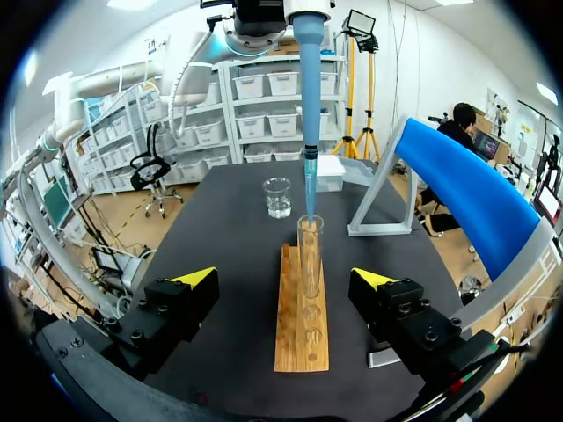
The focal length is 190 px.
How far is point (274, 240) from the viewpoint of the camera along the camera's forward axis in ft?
1.335

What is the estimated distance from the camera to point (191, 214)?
498mm

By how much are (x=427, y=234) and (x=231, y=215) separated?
0.518m

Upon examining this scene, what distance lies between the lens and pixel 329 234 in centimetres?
40.9

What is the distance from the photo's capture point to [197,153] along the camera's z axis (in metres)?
2.143

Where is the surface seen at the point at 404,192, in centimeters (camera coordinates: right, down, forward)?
(137.0, -15.3, 182.2)

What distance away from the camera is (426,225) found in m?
1.244

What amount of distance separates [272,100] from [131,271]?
1.780 meters

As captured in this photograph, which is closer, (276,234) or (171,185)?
(276,234)

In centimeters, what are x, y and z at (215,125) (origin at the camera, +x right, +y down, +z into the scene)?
(-69.8, -79.9, 163.8)

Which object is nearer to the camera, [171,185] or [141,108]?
[141,108]

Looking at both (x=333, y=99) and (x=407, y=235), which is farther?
(x=333, y=99)

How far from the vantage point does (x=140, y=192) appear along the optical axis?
2.227 metres

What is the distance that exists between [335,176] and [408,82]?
2.461 metres

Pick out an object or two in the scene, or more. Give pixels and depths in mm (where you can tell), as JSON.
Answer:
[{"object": "clear test tube", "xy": [310, 260]}, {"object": "rack", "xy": [300, 335], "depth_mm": 170}]

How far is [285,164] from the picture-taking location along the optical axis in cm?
71.8

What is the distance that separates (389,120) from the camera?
2.028 m

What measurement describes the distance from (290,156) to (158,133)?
1.632 m
